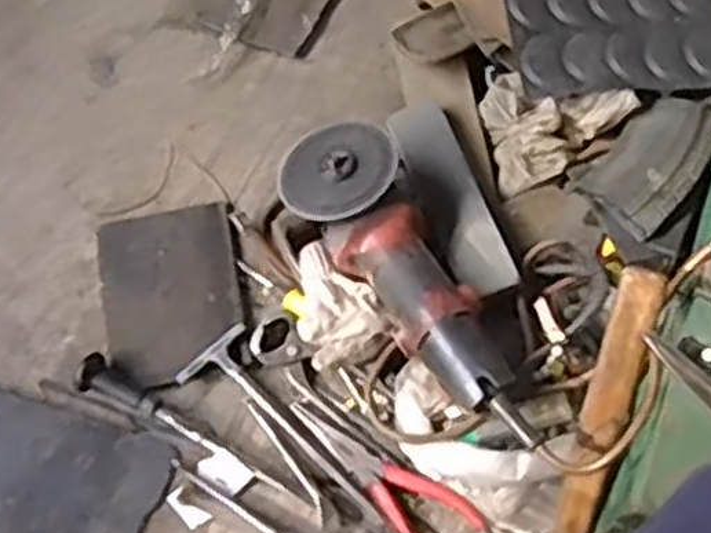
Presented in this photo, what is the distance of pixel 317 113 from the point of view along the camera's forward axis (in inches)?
35.05

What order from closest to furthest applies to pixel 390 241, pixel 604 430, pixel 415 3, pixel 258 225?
1. pixel 604 430
2. pixel 390 241
3. pixel 258 225
4. pixel 415 3

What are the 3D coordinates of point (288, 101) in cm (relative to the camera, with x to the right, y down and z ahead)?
(-5.8, -14.4, 89.5)

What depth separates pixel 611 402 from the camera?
668 millimetres

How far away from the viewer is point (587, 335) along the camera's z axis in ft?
2.462

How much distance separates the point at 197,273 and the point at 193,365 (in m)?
0.075

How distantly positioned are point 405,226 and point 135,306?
220 millimetres

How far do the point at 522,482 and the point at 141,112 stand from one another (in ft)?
1.466

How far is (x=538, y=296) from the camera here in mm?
757

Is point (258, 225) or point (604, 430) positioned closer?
point (604, 430)

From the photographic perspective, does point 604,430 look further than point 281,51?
No

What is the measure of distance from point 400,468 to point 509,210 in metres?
0.224

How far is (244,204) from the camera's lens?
848mm

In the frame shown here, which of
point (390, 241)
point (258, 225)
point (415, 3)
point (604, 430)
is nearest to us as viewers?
point (604, 430)

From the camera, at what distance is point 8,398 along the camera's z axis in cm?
77.9

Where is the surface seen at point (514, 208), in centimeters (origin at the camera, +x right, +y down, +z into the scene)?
(12.8, -4.6, 81.1)

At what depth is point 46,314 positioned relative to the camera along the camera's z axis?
2.646 ft

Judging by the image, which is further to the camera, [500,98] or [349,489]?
[500,98]

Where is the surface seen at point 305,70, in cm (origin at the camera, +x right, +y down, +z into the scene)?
(-4.4, -17.2, 90.4)

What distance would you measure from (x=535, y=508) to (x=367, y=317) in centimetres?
18.4

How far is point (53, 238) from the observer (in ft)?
2.729

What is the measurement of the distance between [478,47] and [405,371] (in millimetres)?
289

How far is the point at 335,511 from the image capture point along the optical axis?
746mm
